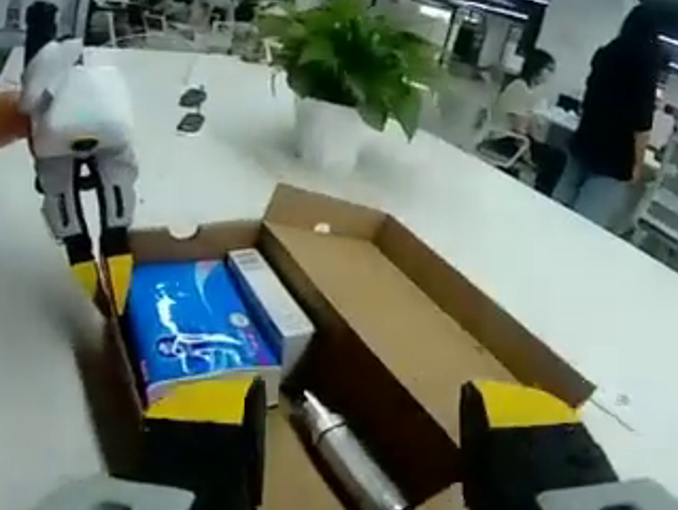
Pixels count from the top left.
Query: distance from camera to point (317, 205)?
Result: It's about 465 mm away.
Query: distance from camera to point (387, 245)?
Result: It's about 504 mm away.
Query: distance from camera to point (434, 158)?
Result: It's about 1113 mm away.
Query: distance from camera to point (398, 117)?
Result: It's about 776 mm away.
Query: distance from camera to point (513, 228)?
Result: It's about 821 mm away.
Query: distance from camera to point (543, 287)?
Result: It's about 634 mm away.
Query: What's the camera depth reading for point (356, 464)?
Result: 286 mm or so.
Query: Distance between point (356, 464) and point (387, 245) please
Result: Best guess: 271 mm.
